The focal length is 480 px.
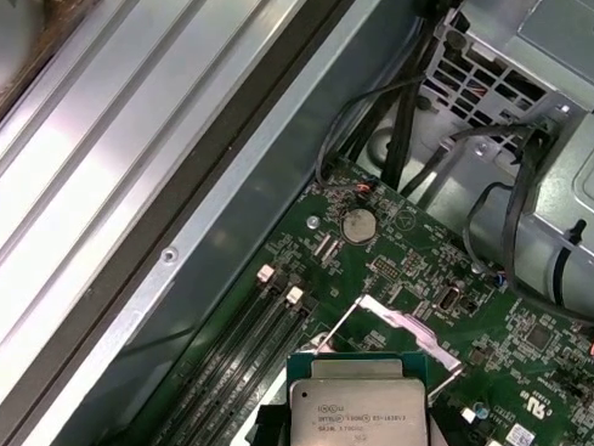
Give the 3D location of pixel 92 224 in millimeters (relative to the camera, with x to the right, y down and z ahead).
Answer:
(-132, 1, 317)

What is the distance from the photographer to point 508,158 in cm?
29.4

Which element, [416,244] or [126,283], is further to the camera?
[416,244]

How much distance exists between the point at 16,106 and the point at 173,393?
0.714ft

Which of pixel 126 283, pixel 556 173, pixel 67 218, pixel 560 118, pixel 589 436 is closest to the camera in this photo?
pixel 126 283

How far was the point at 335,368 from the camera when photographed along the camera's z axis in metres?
0.17

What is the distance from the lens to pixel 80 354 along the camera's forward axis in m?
0.14

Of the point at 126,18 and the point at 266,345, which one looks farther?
the point at 126,18

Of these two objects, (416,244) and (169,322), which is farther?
(416,244)

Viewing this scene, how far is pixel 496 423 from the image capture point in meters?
0.27

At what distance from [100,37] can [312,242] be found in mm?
203

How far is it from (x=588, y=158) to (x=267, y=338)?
193 millimetres

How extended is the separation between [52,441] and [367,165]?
0.745 feet

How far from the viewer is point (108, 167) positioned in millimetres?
320

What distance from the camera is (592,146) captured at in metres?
0.20

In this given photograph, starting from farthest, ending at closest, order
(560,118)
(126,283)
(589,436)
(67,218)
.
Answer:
(67,218) → (589,436) → (560,118) → (126,283)

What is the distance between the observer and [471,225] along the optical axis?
0.30 m

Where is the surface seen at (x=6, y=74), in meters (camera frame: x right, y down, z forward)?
(-0.191, -0.098, 0.323)

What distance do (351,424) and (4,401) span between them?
0.10 meters

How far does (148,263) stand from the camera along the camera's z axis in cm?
14.6

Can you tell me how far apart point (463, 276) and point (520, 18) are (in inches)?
5.64

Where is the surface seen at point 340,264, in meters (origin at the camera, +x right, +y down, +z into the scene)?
(0.027, 0.025, 0.289)

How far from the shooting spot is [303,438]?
151 mm
